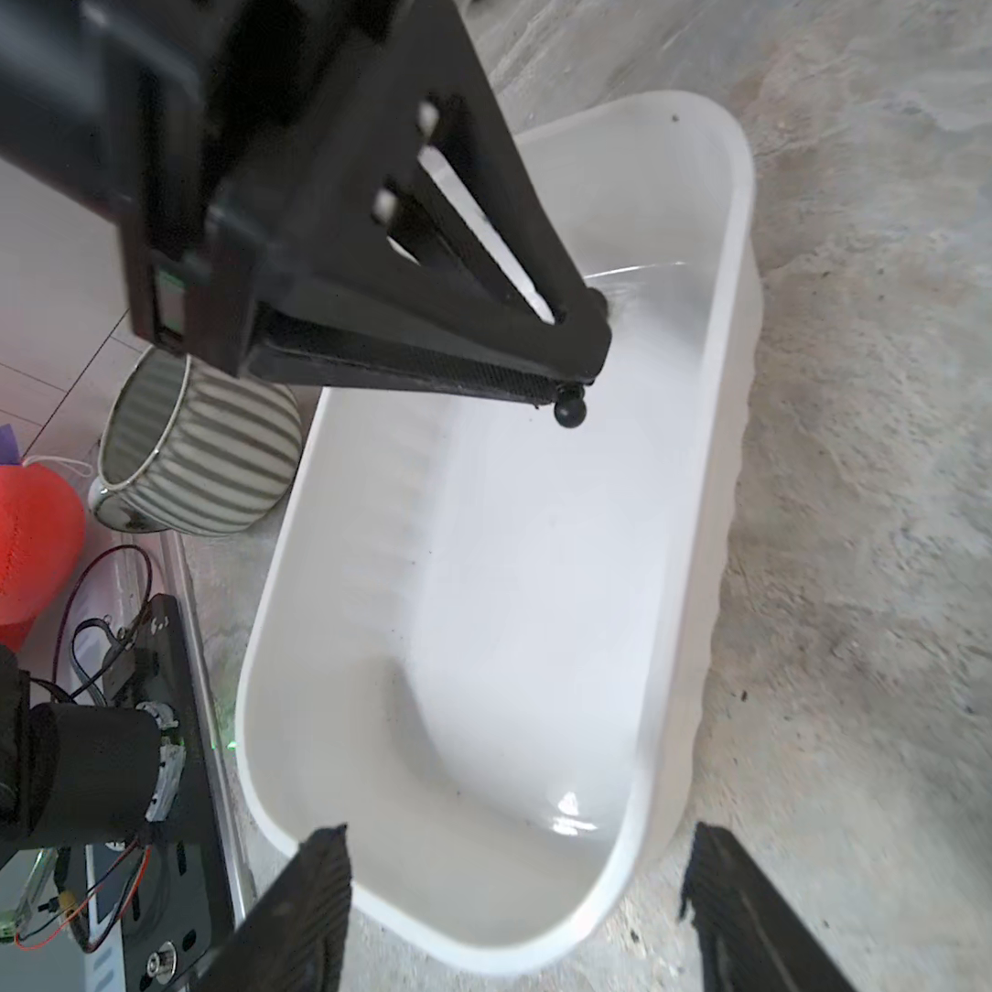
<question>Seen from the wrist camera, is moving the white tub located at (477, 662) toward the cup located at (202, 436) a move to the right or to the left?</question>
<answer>left</answer>
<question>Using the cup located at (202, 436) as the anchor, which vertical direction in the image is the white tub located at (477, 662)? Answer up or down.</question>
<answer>down</answer>
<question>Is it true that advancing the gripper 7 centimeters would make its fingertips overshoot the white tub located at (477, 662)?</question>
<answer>No.</answer>
